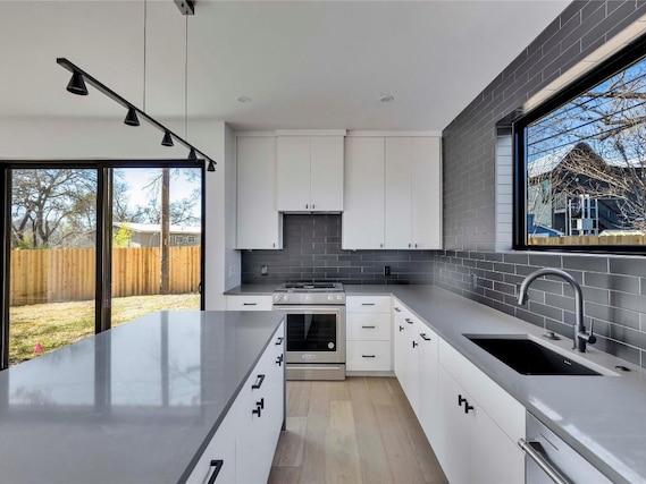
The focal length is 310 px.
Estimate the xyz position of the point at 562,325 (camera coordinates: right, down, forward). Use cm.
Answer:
(125, 44, 161)

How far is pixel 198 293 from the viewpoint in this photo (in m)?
3.27

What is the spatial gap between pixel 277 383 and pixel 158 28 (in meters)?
2.22

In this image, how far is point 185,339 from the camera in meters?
1.54

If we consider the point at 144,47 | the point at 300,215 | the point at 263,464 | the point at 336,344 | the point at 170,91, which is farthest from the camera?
the point at 300,215

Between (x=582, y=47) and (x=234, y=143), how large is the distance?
293 centimetres

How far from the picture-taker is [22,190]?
3358mm

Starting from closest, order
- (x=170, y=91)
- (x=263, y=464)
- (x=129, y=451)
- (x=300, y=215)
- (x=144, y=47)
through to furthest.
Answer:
1. (x=129, y=451)
2. (x=263, y=464)
3. (x=144, y=47)
4. (x=170, y=91)
5. (x=300, y=215)

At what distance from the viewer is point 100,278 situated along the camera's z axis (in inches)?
128

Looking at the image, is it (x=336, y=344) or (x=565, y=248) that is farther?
(x=336, y=344)

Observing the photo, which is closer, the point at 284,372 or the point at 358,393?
the point at 284,372

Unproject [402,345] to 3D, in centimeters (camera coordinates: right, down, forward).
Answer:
(69, 90, 270)

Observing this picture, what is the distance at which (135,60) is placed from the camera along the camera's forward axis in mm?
2112

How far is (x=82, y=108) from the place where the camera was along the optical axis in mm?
2842

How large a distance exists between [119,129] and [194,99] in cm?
106

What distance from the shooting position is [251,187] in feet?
11.3

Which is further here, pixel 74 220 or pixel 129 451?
pixel 74 220

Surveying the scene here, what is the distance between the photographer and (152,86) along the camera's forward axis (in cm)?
245

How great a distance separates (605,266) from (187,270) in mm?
3274

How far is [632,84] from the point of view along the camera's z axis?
1.37 meters

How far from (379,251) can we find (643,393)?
282 cm

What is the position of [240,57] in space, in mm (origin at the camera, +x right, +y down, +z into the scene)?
(-545, -1220, 2068)

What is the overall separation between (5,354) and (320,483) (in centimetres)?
369
